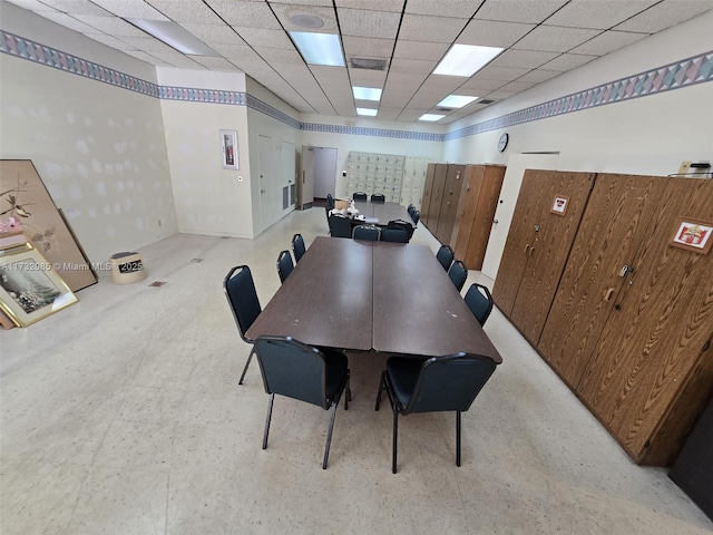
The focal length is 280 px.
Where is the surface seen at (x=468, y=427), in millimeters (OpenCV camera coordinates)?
(770, 1099, 1938)

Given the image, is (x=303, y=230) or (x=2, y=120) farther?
(x=303, y=230)

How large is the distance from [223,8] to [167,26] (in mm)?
1046

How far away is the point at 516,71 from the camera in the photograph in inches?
140

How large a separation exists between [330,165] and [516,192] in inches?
275

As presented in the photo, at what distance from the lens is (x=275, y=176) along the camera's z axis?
664 cm

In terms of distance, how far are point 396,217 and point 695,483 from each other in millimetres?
4392

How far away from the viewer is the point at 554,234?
2.66 meters

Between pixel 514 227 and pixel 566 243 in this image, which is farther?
pixel 514 227

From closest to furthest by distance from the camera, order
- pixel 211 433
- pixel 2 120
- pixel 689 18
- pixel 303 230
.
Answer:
pixel 211 433 → pixel 689 18 → pixel 2 120 → pixel 303 230

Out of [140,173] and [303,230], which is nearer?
[140,173]

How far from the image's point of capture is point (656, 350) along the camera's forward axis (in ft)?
5.51

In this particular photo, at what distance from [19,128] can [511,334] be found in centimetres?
551

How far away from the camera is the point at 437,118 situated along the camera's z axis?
7691 mm

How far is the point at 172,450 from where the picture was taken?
5.34ft

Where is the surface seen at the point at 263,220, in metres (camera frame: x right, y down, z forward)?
(-2.02, -1.03, 6.12)

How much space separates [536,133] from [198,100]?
213 inches

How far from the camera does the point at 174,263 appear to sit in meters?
4.16

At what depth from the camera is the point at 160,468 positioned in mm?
1535

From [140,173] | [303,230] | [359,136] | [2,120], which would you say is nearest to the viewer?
[2,120]

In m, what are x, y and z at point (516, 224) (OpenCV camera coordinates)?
(1.86, -0.50, 3.29)

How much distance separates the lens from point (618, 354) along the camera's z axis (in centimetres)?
191

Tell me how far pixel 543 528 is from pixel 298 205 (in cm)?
865
